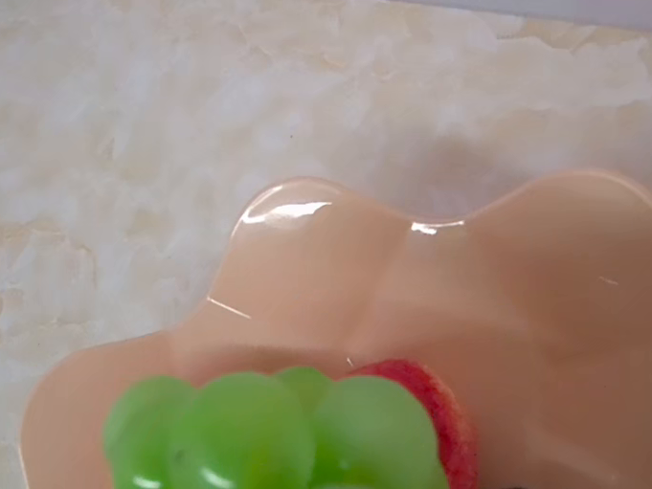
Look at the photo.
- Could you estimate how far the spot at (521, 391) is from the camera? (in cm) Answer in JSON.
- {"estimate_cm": 19.1}
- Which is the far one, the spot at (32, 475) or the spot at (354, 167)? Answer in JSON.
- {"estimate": "spot at (354, 167)"}
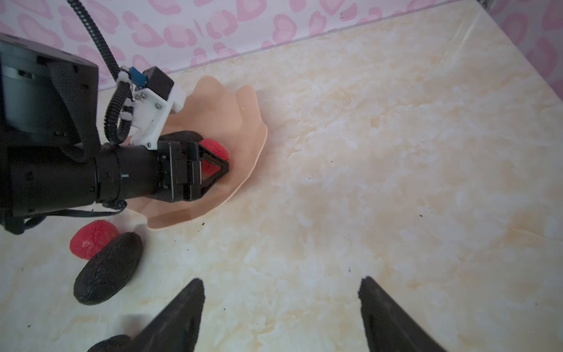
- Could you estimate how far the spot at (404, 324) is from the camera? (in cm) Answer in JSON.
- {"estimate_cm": 6.5}
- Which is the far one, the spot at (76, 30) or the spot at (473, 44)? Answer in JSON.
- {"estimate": "spot at (76, 30)"}
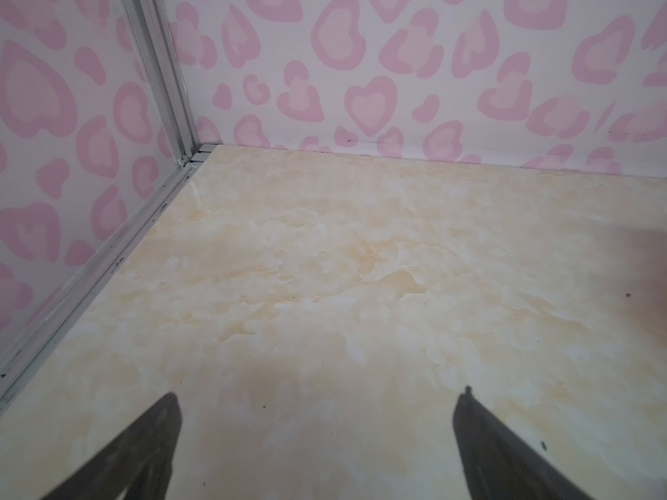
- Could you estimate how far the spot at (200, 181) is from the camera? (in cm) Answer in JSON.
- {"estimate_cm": 35.4}
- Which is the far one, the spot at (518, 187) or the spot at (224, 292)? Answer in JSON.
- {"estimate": "spot at (518, 187)"}
